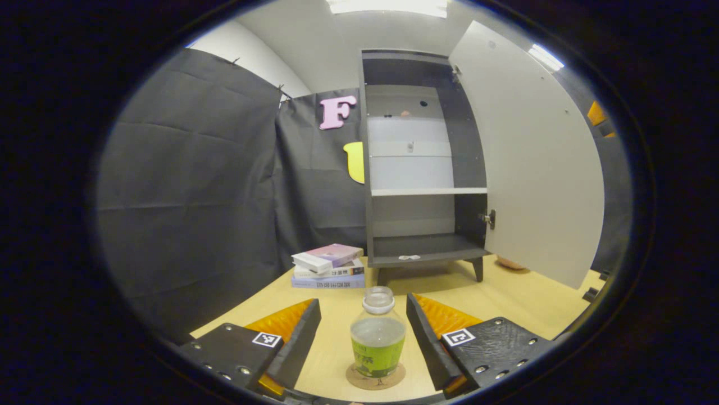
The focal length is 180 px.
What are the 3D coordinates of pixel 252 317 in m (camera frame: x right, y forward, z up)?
(-0.287, 0.326, -0.346)

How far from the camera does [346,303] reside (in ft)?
1.47

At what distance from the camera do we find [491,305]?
304 mm

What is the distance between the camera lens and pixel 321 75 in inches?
89.77

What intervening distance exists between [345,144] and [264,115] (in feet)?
2.23

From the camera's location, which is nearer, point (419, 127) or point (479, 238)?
point (479, 238)

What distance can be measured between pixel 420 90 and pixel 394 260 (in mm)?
901

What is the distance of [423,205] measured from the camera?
0.70 metres

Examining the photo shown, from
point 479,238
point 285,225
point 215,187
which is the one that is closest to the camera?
point 479,238

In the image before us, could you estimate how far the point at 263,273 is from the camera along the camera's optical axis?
89.7 cm

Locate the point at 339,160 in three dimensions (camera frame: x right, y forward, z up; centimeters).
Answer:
(-12.3, 110.9, 31.6)

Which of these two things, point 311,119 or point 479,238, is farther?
point 311,119

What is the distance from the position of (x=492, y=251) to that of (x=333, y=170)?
3.181 feet

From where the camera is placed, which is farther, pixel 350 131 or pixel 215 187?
pixel 350 131

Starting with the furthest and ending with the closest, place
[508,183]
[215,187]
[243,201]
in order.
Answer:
[243,201] → [215,187] → [508,183]

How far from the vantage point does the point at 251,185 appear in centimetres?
93.5

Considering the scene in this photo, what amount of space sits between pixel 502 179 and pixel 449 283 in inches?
15.79

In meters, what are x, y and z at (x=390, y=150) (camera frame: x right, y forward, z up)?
(0.138, 0.737, 0.264)

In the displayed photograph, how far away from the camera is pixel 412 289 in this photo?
0.49 m

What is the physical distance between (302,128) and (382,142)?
30.58 inches

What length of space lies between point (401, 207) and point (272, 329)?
0.68m

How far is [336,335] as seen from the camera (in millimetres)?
298

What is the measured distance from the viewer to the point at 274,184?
1.10m
